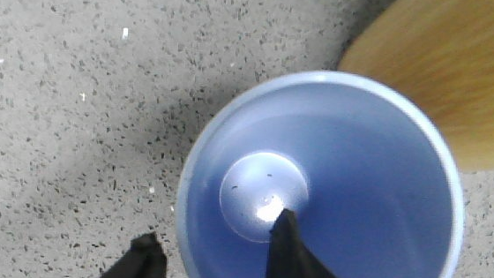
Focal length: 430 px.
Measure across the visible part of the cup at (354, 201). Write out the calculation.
Physical size ~ 7.6 cm
Edges: (176, 223), (460, 189)
Size in the image = sqrt((460 - 176)**2 + (223 - 189)**2) = 286 px
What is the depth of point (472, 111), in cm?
12.3
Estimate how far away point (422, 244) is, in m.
0.13
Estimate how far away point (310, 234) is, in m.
0.19
